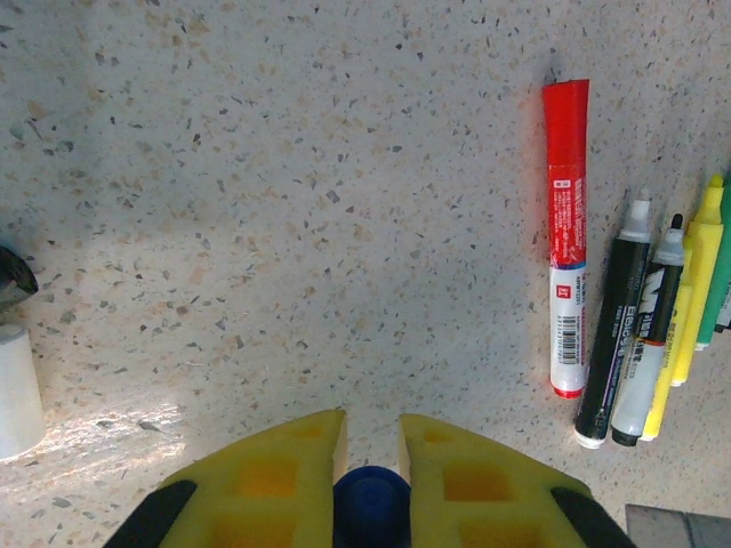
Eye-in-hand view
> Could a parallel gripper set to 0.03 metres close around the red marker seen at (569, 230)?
Yes
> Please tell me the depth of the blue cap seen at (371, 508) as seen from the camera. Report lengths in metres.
0.075 metres
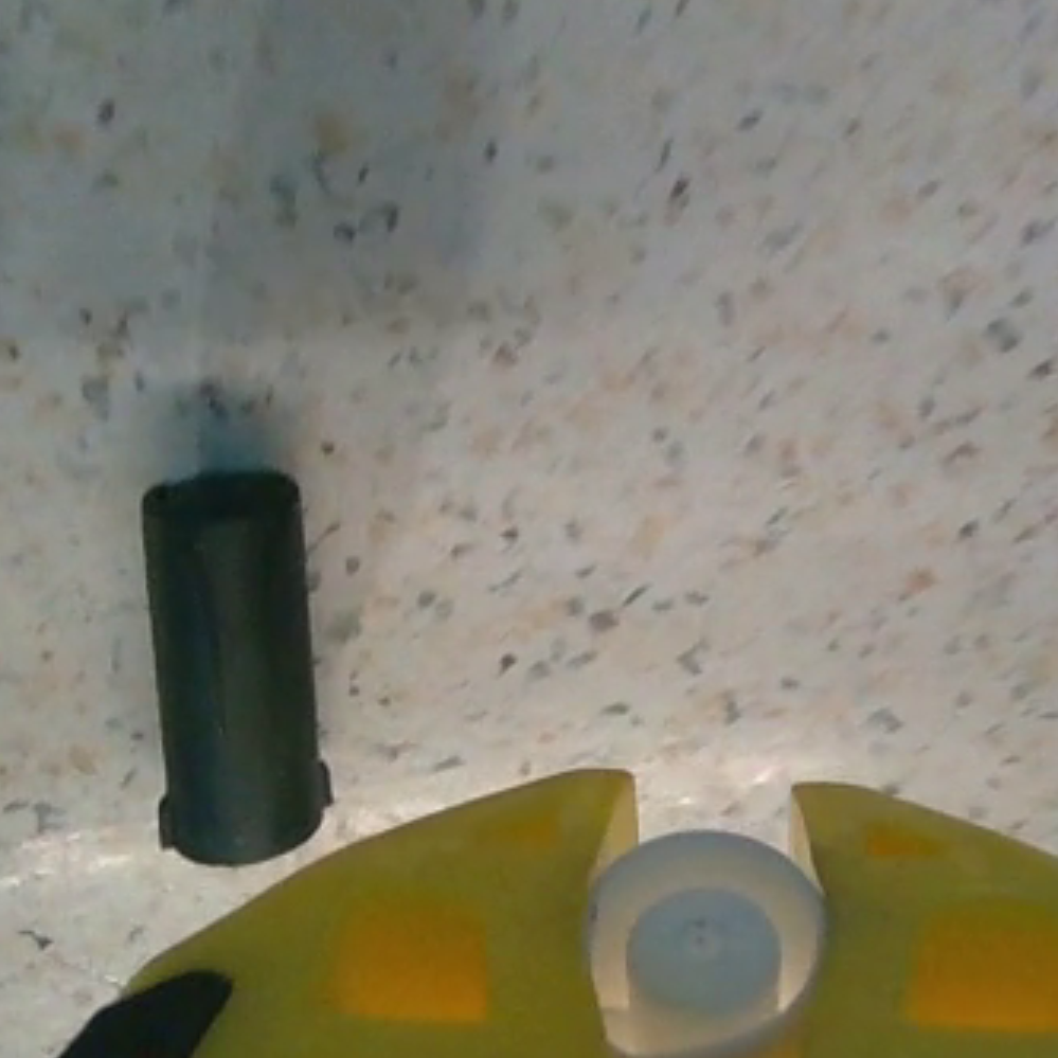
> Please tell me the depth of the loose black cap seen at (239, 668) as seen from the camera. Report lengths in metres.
0.120 metres
